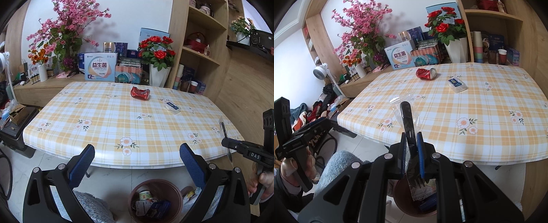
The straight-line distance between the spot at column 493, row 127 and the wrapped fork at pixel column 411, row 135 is 26.1 centimeters.
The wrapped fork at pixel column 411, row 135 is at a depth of 11.6 centimeters.
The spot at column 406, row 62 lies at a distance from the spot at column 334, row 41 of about 172.0 centimeters.
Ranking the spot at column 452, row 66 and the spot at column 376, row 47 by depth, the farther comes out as the spot at column 376, row 47.
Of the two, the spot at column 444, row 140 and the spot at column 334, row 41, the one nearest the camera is the spot at column 444, row 140.
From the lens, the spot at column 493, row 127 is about 22.9 centimeters away.
